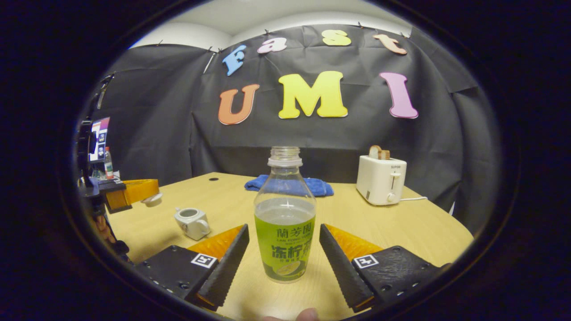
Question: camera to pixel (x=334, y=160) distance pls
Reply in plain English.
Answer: In this image, the depth of pixel (x=334, y=160) is roughly 65 cm.

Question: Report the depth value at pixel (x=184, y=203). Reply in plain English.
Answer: Pixel (x=184, y=203) is at a depth of 38 cm.

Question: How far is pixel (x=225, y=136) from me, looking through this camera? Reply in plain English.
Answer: From where the picture was taken, pixel (x=225, y=136) is about 88 cm away.

